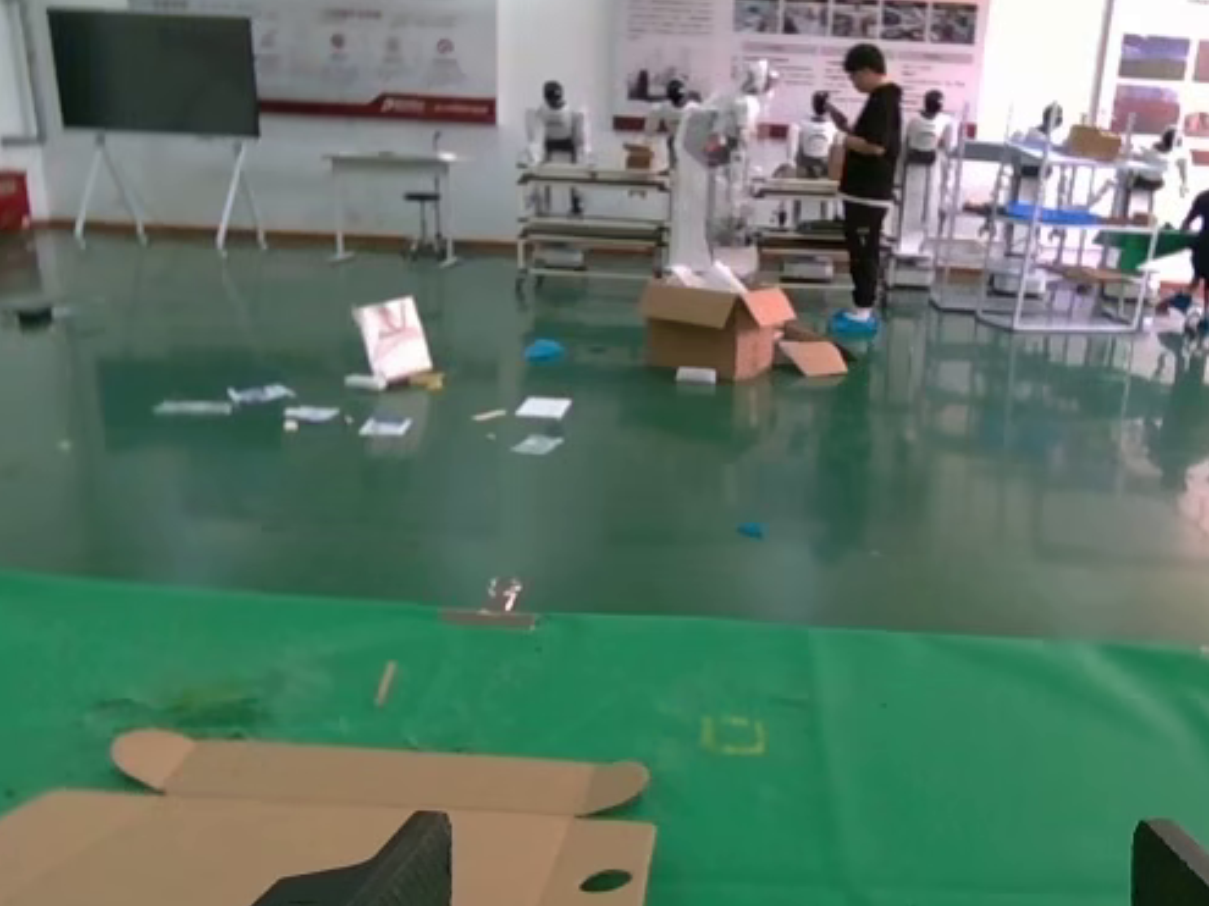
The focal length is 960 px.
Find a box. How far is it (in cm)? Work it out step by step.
Pixel: (694, 328)
Opposite edges: (646, 327), (778, 336)
Size in pixels = sqrt((778 - 646)^2 + (336 - 327)^2) = 132 px
True size: about 58.5 cm
Depth = focal length * true size / size in pixels = 960 * 58.5 / 132 = 425.5 cm
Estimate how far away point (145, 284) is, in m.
5.09
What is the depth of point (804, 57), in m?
5.79
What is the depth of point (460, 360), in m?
4.26
